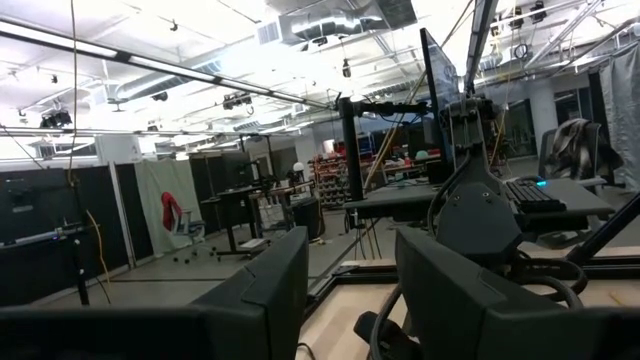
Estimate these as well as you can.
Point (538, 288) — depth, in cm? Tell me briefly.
In camera coordinates, point (538, 288) has a depth of 64.0 centimeters.

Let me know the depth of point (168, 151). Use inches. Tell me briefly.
Along the camera's viewing axis, point (168, 151) is 201.5 inches out.

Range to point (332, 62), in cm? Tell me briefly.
In camera coordinates, point (332, 62) has a depth of 496.1 centimeters.

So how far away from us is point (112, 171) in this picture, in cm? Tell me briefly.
Measured from the camera, point (112, 171) is 424.8 centimeters away.

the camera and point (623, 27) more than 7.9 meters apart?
nope

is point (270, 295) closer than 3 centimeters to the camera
nope

